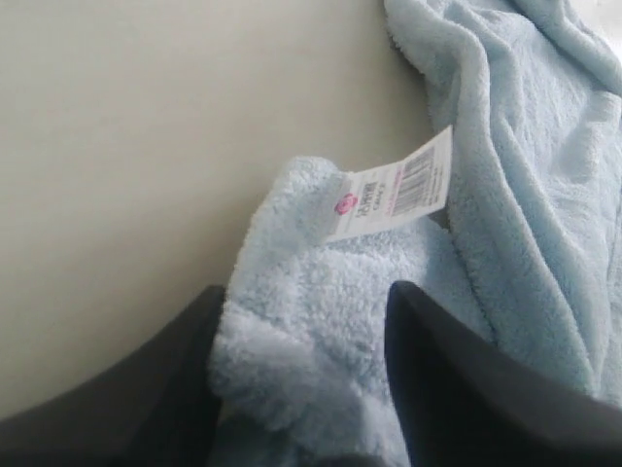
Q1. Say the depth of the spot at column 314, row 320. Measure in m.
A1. 0.116m

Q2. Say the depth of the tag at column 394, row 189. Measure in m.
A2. 0.145m

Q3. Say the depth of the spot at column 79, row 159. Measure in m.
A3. 0.140m

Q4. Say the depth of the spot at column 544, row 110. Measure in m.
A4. 0.372m

